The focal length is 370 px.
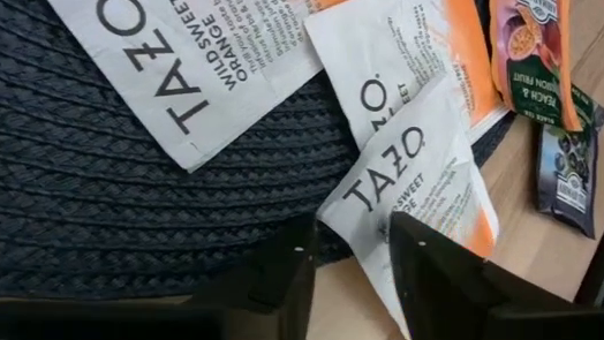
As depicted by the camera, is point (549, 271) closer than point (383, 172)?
No

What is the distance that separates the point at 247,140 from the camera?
0.294 ft

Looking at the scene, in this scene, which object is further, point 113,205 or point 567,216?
point 567,216

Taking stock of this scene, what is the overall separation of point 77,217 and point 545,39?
0.186m

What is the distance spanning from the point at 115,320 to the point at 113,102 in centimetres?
5.4

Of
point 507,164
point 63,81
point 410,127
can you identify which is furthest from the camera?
point 507,164

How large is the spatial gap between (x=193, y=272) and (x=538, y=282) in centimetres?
15.3

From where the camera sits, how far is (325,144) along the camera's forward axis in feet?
0.330

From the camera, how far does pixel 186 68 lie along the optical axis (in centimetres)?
8.3

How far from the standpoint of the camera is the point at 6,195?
0.218 feet

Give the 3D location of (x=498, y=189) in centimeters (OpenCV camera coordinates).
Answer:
(7.9, 0.8, 14.9)

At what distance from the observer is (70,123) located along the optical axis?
0.072 metres

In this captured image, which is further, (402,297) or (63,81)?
(402,297)

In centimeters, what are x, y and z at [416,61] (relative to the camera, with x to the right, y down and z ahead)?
(3.7, -3.5, 11.9)

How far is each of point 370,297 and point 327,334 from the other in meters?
0.017

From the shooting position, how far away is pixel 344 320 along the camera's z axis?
0.108 metres

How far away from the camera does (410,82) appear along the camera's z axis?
11.7 centimetres

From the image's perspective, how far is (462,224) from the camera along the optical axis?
129 mm

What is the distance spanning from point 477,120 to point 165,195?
11.1 cm

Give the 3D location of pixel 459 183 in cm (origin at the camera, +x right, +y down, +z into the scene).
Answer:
(5.4, 0.5, 12.6)

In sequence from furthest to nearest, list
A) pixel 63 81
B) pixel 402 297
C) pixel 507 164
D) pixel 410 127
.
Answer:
pixel 507 164, pixel 410 127, pixel 402 297, pixel 63 81

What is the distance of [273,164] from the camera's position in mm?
93
